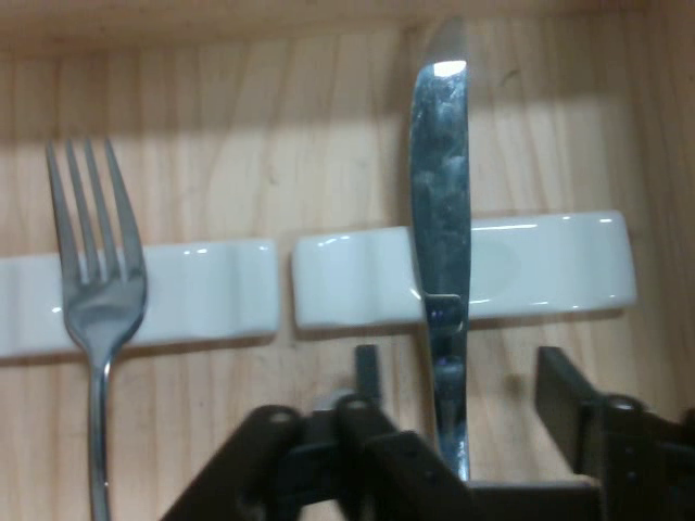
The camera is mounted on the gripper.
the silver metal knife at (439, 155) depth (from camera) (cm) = 22.7
